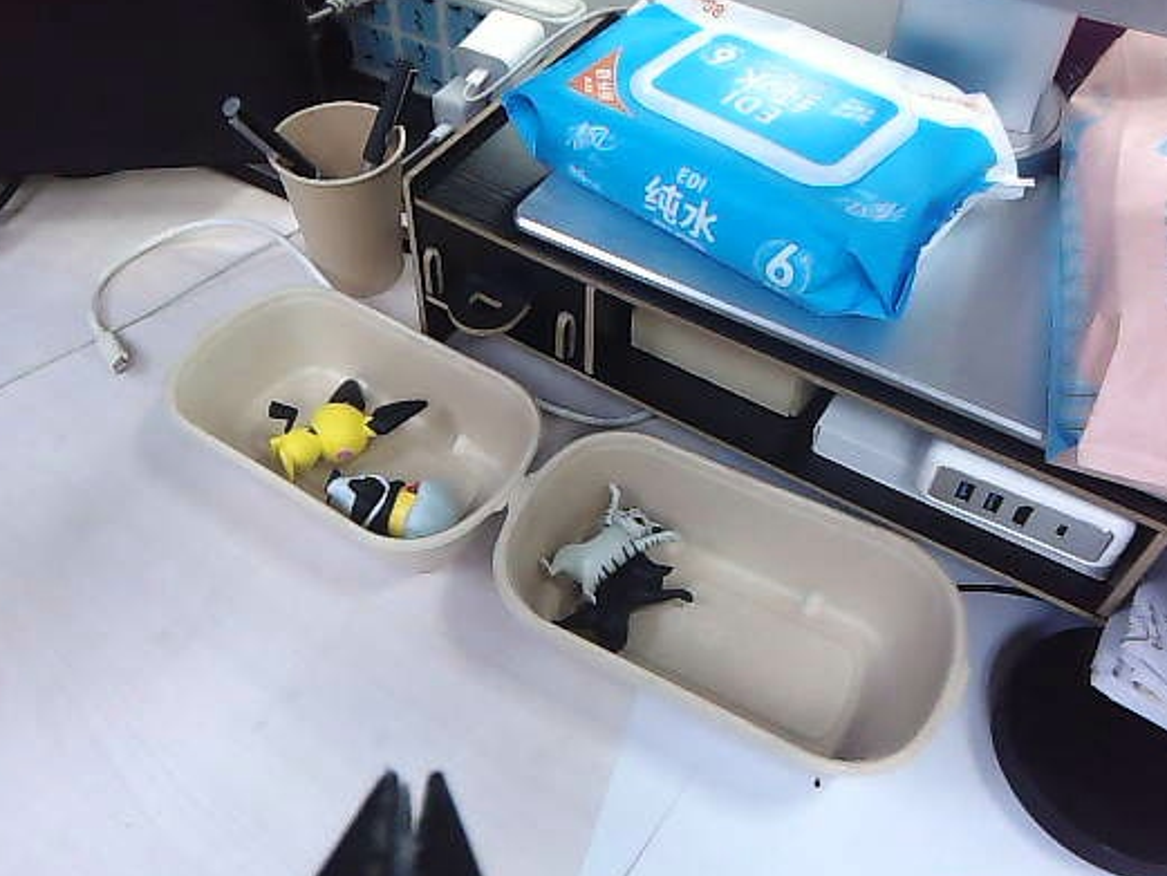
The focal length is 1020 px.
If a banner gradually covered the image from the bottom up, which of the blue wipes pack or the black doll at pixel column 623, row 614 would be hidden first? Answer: The black doll
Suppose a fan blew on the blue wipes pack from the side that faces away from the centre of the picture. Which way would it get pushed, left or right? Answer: Left
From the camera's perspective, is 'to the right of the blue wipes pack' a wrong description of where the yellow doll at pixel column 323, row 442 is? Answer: Yes
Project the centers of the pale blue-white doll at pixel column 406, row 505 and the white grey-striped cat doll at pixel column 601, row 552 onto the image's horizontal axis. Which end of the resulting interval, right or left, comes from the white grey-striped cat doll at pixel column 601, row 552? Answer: Right
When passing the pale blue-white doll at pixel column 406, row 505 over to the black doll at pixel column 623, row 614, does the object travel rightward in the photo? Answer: Yes
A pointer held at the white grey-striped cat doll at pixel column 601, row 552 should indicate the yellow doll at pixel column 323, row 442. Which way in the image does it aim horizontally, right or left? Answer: Left
